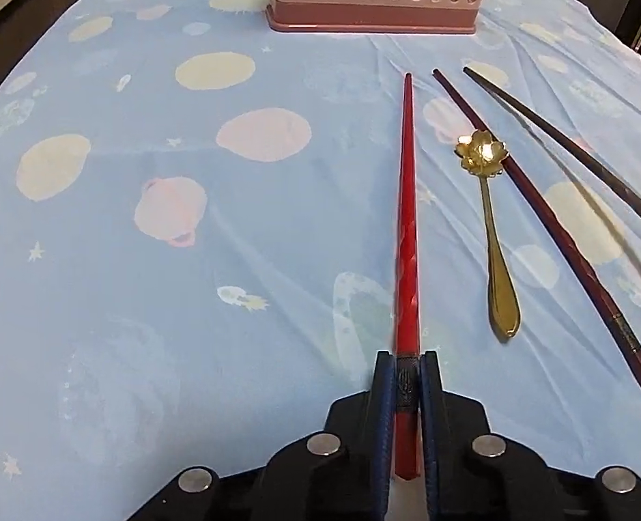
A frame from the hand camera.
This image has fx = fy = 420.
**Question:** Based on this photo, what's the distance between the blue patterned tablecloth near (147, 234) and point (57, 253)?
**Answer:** ~4.6 centimeters

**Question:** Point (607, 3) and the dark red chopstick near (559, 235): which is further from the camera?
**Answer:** point (607, 3)

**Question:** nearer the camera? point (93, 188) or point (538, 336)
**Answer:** point (538, 336)

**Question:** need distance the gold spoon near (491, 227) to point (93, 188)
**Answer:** ~19.2 centimeters

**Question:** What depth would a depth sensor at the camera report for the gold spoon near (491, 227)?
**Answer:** ~17.8 centimeters

